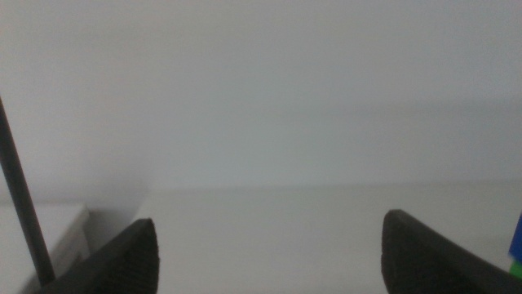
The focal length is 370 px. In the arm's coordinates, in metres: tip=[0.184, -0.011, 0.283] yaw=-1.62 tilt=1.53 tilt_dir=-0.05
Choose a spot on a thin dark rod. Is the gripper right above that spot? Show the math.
Thin dark rod: pixel (11, 167)
Where the gripper would land: below the image
Gap right in the image ≈ -0.306 m
Gap up in the image ≈ 0.307 m
Image right, in the arm's axes = (cos(yaw), sin(yaw)) = (cos(-1.62), sin(-1.62)) = (-0.049, -0.999)
Image up, in the arm's axes = (-sin(yaw), cos(yaw)) = (0.999, -0.049)
Move = gap right × image right + gap up × image up = -0.306 × (-0.049, -0.999) + 0.307 × (0.999, -0.049) = (0.322, 0.291) m
Goal = tip + move = (0.184, -0.011) + (0.322, 0.291) = (0.506, 0.280) m
Distance to move = √(0.322² + 0.291²) = 0.434 m
Lined up (within 0.02 m)? 0.434 ≥ 0.02, so no
